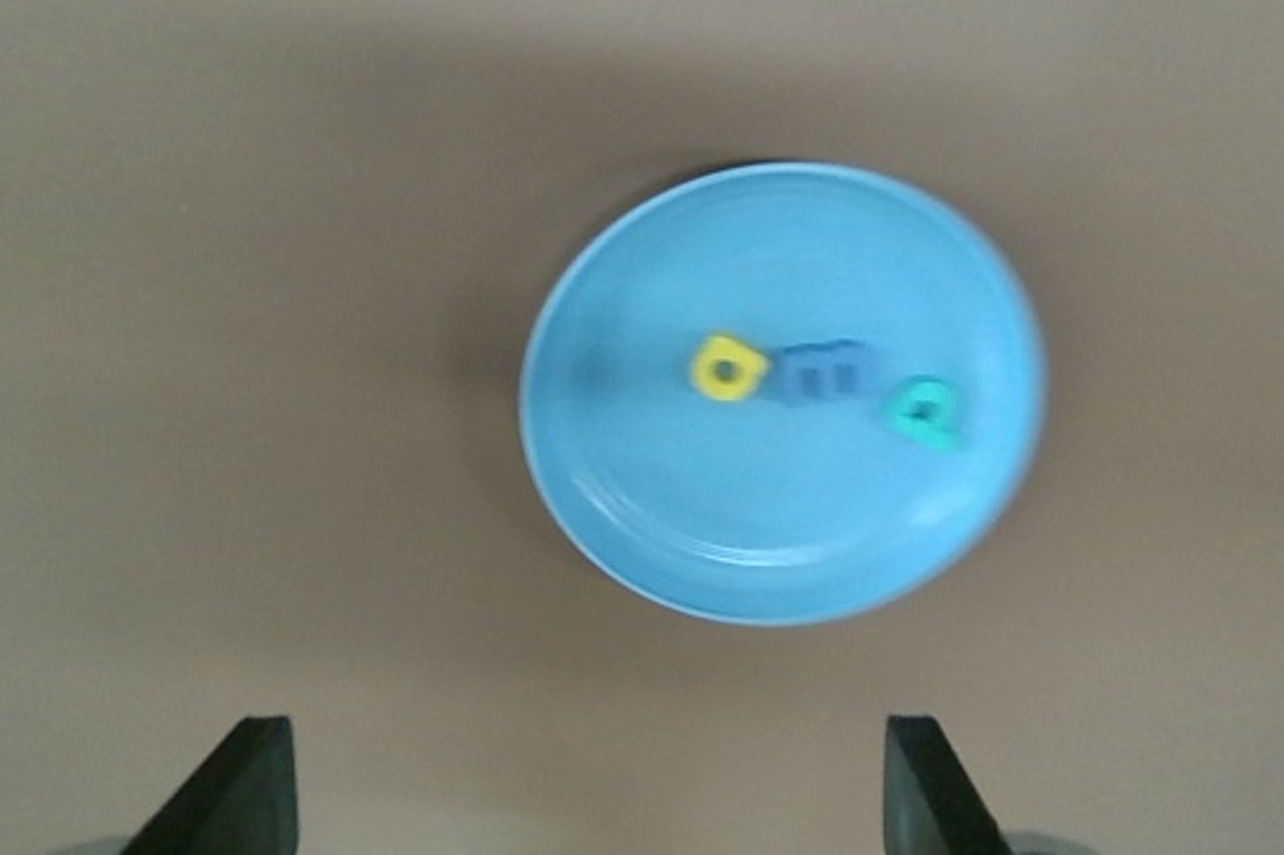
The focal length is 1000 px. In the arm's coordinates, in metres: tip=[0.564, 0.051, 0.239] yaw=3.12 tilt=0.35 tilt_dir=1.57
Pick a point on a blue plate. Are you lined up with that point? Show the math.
Blue plate: pixel (701, 504)
Where the gripper would land: (621, 262)
Gap right in the image: about 0.030 m
Gap up in the image: about -0.109 m
Image right, in the arm's axes = (cos(yaw), sin(yaw)) = (cos(3.12), sin(3.12)) = (-1.000, 0.022)
Image up, in the arm's axes = (-sin(yaw), cos(yaw)) = (-0.022, -1.000)
Move = gap right * image right + gap up * image up = 0.030 * (-1.000, 0.022) + (-0.109) * (-0.022, -1.000) = (-0.028, 0.110) m
New position = tip + move = (0.564, 0.051) + (-0.028, 0.110) = (0.536, 0.161) m
Length of the move = sqrt((-0.028)^2 + 0.110^2) = 0.114 m
Lined up (within 0.02 m)? 0.114 >= 0.02, so no
